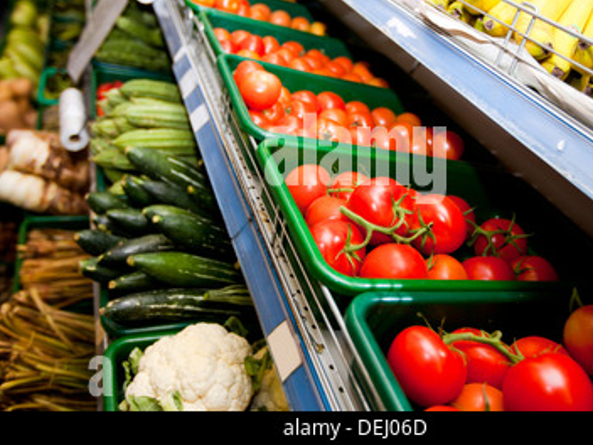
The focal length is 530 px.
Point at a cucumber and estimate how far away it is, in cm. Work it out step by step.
Position in the image: (169, 307)
Opposite edges: (100, 310), (241, 307)
Size in pixels = √((241 − 100)² + (310 − 307)²) = 141 px
Physical size ≈ 20.2 cm
Depth = focal length × physical size ÷ size in pixels = 530 × 20.2 ÷ 141 = 75.9 cm
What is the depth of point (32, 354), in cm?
92.0
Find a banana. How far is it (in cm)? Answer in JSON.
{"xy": [575, 24], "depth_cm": 64.1}
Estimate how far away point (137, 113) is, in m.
1.057
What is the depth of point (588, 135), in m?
0.447
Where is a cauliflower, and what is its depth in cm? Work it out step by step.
Position in the image: (196, 371)
Opposite edges: (135, 375), (245, 368)
Size in pixels = √((245 − 135)² + (375 − 368)²) = 110 px
Physical size ≈ 13.6 cm
Depth = focal length × physical size ÷ size in pixels = 530 × 13.6 ÷ 110 = 65.5 cm
